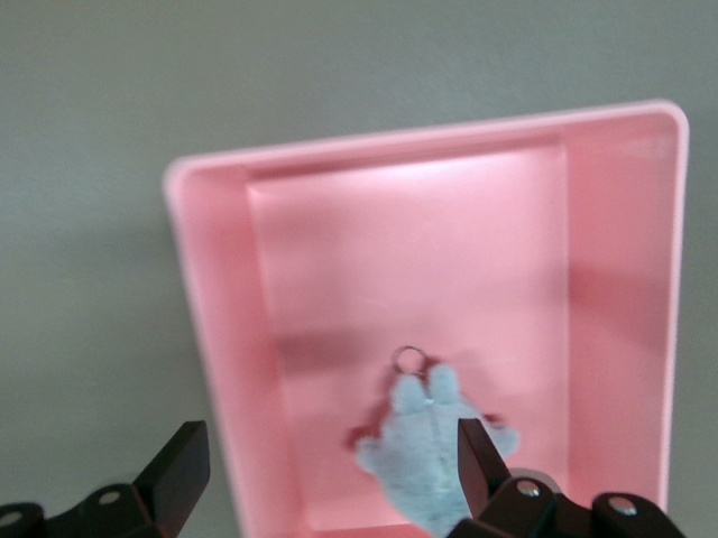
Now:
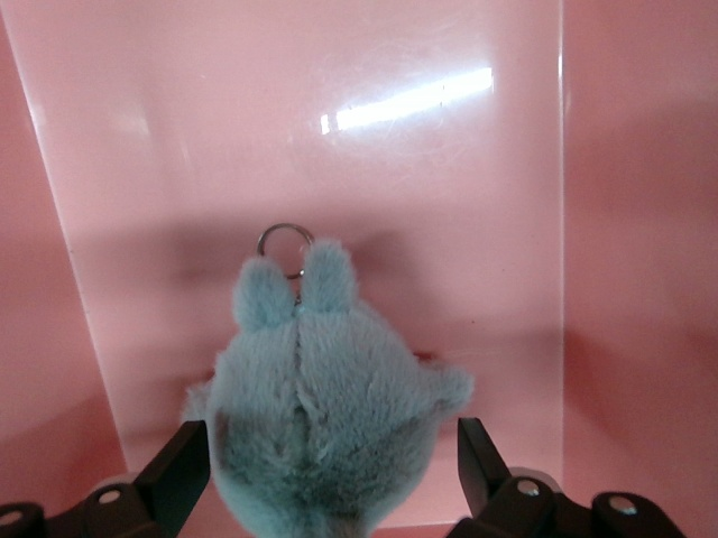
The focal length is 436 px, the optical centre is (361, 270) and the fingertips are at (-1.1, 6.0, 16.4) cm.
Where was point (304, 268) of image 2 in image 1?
[431, 378]
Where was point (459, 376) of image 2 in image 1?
[511, 433]
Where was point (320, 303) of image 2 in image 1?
[442, 399]
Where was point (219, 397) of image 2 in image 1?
[391, 451]
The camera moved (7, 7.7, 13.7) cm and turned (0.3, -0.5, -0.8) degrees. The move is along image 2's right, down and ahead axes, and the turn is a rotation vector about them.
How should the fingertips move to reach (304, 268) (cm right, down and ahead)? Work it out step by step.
Same point in image 1: (431, 378)
Lens distortion: small
Corrected for the turn = (431, 378) rotated by (-0.3, 0.5, 0.8) degrees = (433, 382)
Shift in x = 433 − 304 = 129 px
Pixels from centre = 433 − 361 = 72 px
Depth = (focal length × move right − pixels from centre × move ahead) / shift = (436 × 7 − 72 × 13.7) / 129 = (3052 − 986.4) / 129 = 2065.6 / 129 = 16.0 cm
Right of the camera = (x − centre x) × depth / focal length = (304 − 361) × 16.0 / 436 = -2.1 cm
Down from the camera = (y − centre y) × depth / focal length = (268 − 270) × 16.0 / 436 = -0.1 cm
Offset = (right, down, depth) − fingertips = (-2.1, -0.1, 16.0) − (-1.1, 6.0, 16.4) = (-1.0, -6.1, -0.4) cm
Is that point where the fingertips would close? no
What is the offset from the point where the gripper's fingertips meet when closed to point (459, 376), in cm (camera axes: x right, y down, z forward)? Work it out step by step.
Same point in image 1: (511, 433)
Lens distortion: small
Corrected for the turn = (511, 433) rotated by (-0.3, 0.5, 0.8) degrees = (513, 438)
Shift in y = 438 − 376 = 62 px
Pixels from centre = 438 − 270 = 168 px
Depth = (focal length × move down − pixels from centre × move ahead) / shift = (436 × 7.7 − 168 × 13.7) / 62 = (3357.2 − 2301.6) / 62 = 1055.6 / 62 = 17.0 cm
Right of the camera = (x − centre x) × depth / focal length = (459 − 361) × 17.0 / 436 = 3.8 cm
Down from the camera = (y − centre y) × depth / focal length = (376 − 270) × 17.0 / 436 = 4.1 cm
Offset = (right, down, depth) − fingertips = (3.8, 4.1, 17.0) − (-1.1, 6.0, 16.4) = (4.9, -1.9, 0.6) cm
Is that point where the fingertips would close? maybe
